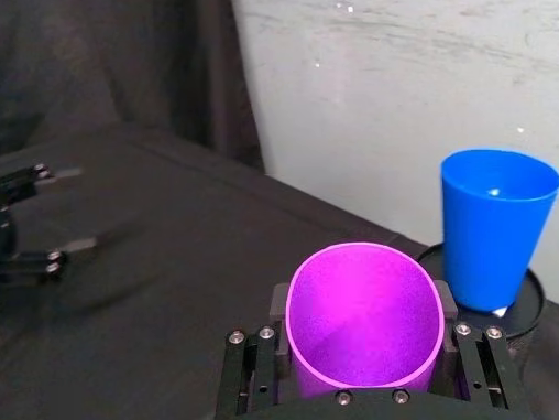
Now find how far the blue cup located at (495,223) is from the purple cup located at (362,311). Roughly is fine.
Straight line: 0.09 meters.
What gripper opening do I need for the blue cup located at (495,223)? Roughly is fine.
About 0.05 meters.
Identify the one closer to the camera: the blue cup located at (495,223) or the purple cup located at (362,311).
The purple cup is nearer the lens.
